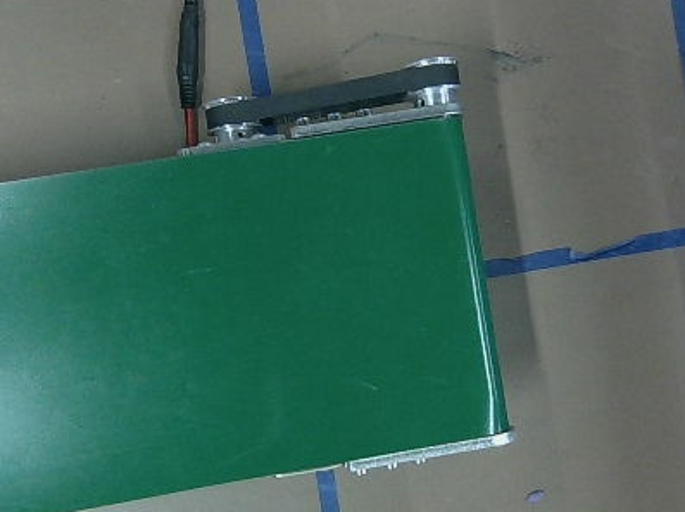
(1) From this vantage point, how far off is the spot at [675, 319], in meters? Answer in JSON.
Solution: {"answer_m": 0.445}
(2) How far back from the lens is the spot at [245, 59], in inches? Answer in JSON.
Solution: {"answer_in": 17.0}
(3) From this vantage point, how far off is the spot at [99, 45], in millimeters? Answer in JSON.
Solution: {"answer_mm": 427}
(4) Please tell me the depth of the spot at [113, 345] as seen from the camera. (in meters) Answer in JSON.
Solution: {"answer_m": 0.362}
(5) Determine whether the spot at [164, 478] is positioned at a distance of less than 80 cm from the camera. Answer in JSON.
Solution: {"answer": true}
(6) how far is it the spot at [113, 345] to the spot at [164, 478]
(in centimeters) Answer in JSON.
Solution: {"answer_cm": 6.5}
